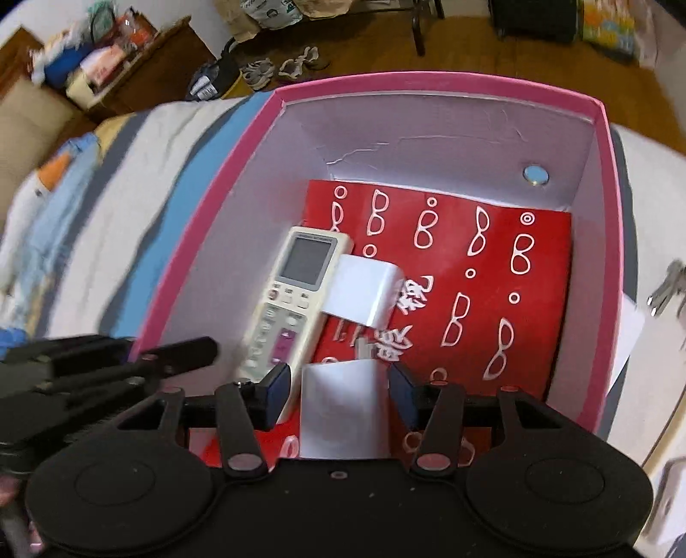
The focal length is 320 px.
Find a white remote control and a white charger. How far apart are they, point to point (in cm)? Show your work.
White remote control: pixel (296, 295), depth: about 21.4 cm
White charger: pixel (364, 294), depth: about 19.1 cm
Offset across the image: about 4.4 cm
Depth offset = 21.4 - 19.1 = 2.3 cm
Total distance = sqrt(offset across the image^2 + depth offset^2) = sqrt(4.4^2 + 2.3^2) = 5.0 cm
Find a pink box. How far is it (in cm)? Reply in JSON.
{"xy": [428, 81], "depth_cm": 13.9}
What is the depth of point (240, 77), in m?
0.799
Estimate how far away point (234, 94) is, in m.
0.803
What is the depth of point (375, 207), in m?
0.220
